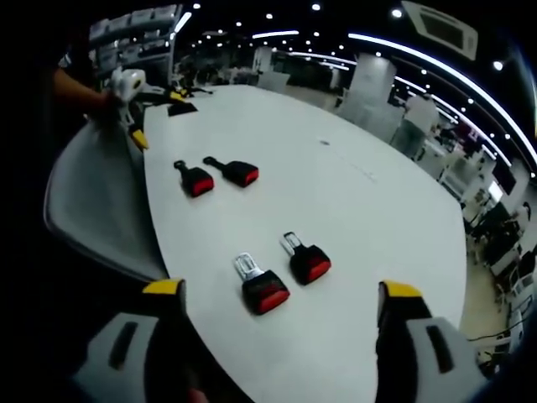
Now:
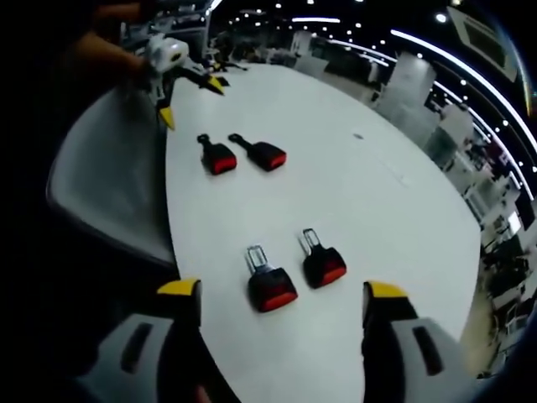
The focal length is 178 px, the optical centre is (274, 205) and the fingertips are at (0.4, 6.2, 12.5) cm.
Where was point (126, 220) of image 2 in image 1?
[119, 243]
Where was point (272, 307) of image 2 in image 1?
[268, 308]
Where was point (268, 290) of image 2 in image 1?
[261, 292]
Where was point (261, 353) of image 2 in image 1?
[266, 353]
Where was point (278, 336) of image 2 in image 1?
[277, 336]
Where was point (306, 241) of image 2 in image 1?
[288, 243]
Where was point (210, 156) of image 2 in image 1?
[188, 180]
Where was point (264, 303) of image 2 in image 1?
[260, 306]
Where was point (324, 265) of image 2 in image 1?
[309, 263]
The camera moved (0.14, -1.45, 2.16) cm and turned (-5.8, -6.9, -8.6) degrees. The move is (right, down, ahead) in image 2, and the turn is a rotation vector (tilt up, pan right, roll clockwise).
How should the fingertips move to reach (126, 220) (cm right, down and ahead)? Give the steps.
Same point in image 1: (119, 243)
Lens distortion: too large to triangulate
Depth by eye ≈ 15.5 cm
Right of the camera ≈ -17.5 cm
Down from the camera ≈ 1.7 cm
Offset = (right, down, depth) − fingertips = (-17.5, 1.7, 15.5) − (0.4, 6.2, 12.5) = (-17.9, -4.5, 3.0) cm
Is that point where the fingertips would close? no
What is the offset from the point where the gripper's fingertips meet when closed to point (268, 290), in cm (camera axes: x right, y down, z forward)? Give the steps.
Same point in image 1: (261, 292)
Lens distortion: small
With the camera's turn undone = (261, 292) rotated by (5.8, 6.9, 8.6) degrees = (272, 269)
Parallax in y = 269 − 290 = -21 px
Pixels from centre = 269 − 205 = 64 px
Depth = (focal length × move down − pixels from centre × move ahead) / parallax = (178 × (-1.45) − 64 × 2.16) / (-21) = (-258.1 − 138.24) / (-21) = -396.34 / (-21) = 18.9 cm
Right of the camera ≈ -0.7 cm
Down from the camera ≈ 9.7 cm
Offset = (right, down, depth) − fingertips = (-0.7, 9.7, 18.9) − (0.4, 6.2, 12.5) = (-1.1, 3.5, 6.4) cm
Is that point where the fingertips would close? no
